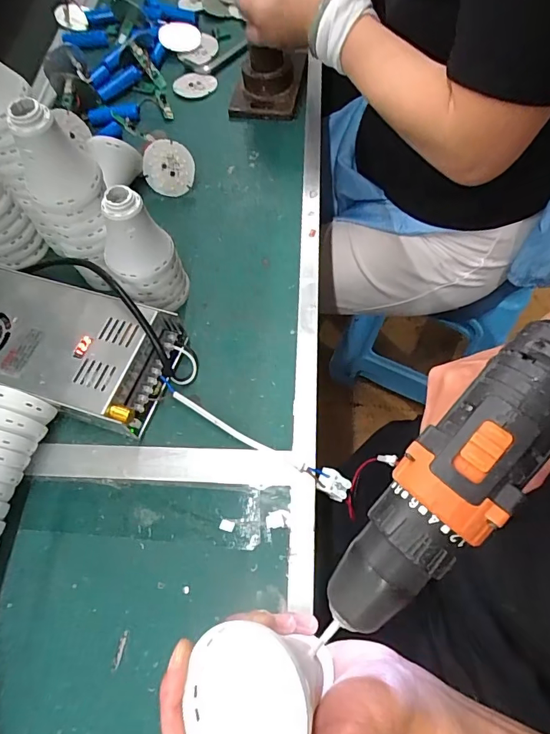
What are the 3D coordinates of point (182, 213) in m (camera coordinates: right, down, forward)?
(-0.111, -0.184, 0.538)

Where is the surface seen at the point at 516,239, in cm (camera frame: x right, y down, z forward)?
(34.1, -18.0, 63.1)

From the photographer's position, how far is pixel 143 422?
1.353 ft

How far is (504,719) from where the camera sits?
0.255 m

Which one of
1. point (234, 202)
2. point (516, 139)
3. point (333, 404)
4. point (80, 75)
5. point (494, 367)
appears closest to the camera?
point (494, 367)

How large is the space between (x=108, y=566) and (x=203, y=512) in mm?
88

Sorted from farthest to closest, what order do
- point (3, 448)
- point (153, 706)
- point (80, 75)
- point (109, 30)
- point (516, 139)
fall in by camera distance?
1. point (109, 30)
2. point (80, 75)
3. point (516, 139)
4. point (3, 448)
5. point (153, 706)

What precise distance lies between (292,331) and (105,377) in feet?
0.605

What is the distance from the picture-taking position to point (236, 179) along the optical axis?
556 millimetres

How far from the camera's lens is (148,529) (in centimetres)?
38.0

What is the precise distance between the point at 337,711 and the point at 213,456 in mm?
228

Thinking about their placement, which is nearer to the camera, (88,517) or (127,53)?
(88,517)

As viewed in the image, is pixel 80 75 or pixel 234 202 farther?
pixel 80 75

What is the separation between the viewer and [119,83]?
61.7 centimetres

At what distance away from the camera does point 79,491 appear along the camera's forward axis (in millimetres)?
399

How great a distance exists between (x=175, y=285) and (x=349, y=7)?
343mm

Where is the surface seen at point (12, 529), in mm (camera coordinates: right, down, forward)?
(-225, 139, 383)

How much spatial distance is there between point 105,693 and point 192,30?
0.826 metres

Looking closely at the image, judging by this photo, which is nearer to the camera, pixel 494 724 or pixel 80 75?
pixel 494 724

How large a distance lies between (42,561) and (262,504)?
0.625 ft

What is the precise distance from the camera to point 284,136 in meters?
0.585

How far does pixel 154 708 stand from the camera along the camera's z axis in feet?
1.073

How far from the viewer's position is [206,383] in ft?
1.422
